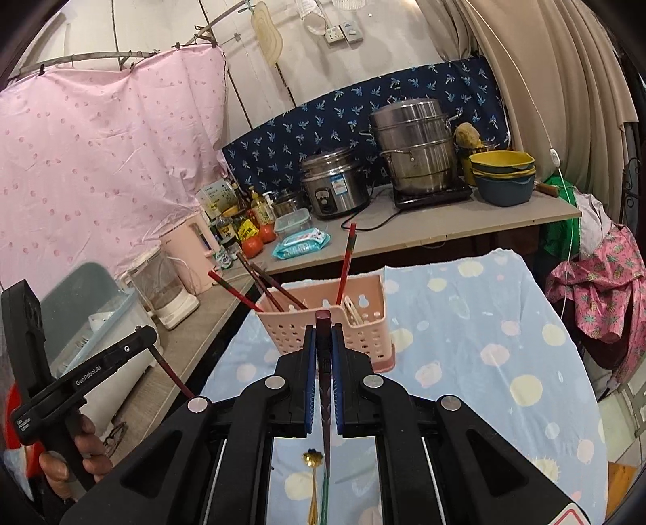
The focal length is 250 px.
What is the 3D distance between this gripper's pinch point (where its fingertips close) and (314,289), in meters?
0.254

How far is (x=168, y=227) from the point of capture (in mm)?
868

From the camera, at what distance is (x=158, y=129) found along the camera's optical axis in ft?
2.665

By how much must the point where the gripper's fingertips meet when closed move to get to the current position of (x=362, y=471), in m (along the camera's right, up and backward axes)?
(0.047, -0.214, -0.108)

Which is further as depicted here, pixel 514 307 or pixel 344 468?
pixel 514 307

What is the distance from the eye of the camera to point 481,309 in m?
0.389

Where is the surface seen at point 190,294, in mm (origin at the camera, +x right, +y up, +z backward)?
(-461, -78, -773)

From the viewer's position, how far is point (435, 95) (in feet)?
2.703

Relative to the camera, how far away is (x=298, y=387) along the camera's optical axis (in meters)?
0.077

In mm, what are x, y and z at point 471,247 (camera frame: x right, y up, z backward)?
(476, 78, -713)

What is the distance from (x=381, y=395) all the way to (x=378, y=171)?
47.72 inches

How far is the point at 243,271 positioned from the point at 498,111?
3.946ft

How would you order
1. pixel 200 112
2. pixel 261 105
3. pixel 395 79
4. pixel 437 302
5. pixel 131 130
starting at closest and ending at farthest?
pixel 437 302
pixel 131 130
pixel 395 79
pixel 200 112
pixel 261 105

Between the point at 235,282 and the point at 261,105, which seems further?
the point at 261,105

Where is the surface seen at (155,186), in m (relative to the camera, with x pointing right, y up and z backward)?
(-0.680, 0.341, -0.794)

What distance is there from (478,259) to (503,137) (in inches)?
27.51

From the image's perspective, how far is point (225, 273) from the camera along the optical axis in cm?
84.3

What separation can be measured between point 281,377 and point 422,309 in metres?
0.423

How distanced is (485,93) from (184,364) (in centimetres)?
140.0

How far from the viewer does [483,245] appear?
709 millimetres

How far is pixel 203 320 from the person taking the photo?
0.607 m

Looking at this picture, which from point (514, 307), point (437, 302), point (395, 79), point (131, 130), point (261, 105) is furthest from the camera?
point (261, 105)

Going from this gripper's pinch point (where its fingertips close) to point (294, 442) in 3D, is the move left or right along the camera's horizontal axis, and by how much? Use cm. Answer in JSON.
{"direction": "left", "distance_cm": 4.4}

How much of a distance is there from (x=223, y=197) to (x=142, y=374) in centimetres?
98.8

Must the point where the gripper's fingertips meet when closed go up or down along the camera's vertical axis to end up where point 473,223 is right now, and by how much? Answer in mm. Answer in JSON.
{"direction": "up", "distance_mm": 168}

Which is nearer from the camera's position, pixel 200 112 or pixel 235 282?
pixel 235 282

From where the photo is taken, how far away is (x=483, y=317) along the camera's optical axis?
373 mm
